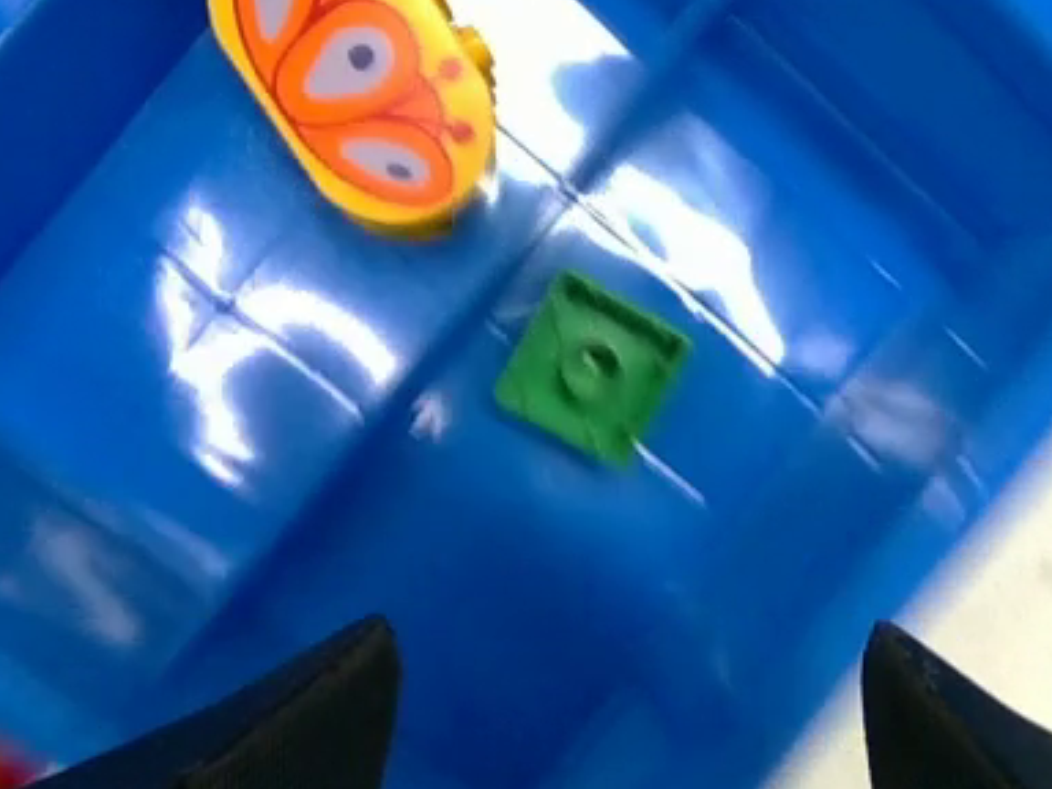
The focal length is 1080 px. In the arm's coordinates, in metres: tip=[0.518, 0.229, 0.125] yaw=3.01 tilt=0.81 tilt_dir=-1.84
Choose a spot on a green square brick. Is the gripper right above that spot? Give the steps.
Green square brick: pixel (595, 365)
Going straight down, the gripper lands at: (581, 558)
Gap right in the image ≈ 0.001 m
Gap up in the image ≈ 0.044 m
Image right, in the arm's axes = (cos(yaw), sin(yaw)) = (cos(3.01), sin(3.01)) = (-0.991, 0.131)
Image up, in the arm's axes = (-sin(yaw), cos(yaw)) = (-0.131, -0.991)
Move = gap right × image right + gap up × image up = 0.001 × (-0.991, 0.131) + 0.044 × (-0.131, -0.991) = (-0.007, -0.043) m
Target = tip + move = (0.518, 0.229) + (-0.007, -0.043) = (0.511, 0.186) m
Distance to move = √((-0.007)² + (-0.043)²) = 0.044 m
Lined up (within 0.02 m)? 0.044 ≥ 0.02, so no
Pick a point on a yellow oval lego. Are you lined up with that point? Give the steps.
Yellow oval lego: pixel (332, 23)
Going straight down, the gripper lands at: (581, 558)
Gap right in the image ≈ -0.049 m
Gap up in the image ≈ 0.106 m
Image right, in the arm's axes = (cos(yaw), sin(yaw)) = (cos(3.01), sin(3.01)) = (-0.991, 0.131)
Image up, in the arm's axes = (-sin(yaw), cos(yaw)) = (-0.131, -0.991)
Move = gap right × image right + gap up × image up = -0.049 × (-0.991, 0.131) + 0.106 × (-0.131, -0.991) = (0.035, -0.111) m
Target = tip + move = (0.518, 0.229) + (0.035, -0.111) = (0.553, 0.118) m
Distance to move = √(0.035² + (-0.111)²) = 0.116 m
Lined up (within 0.02 m)? 0.116 ≥ 0.02, so no
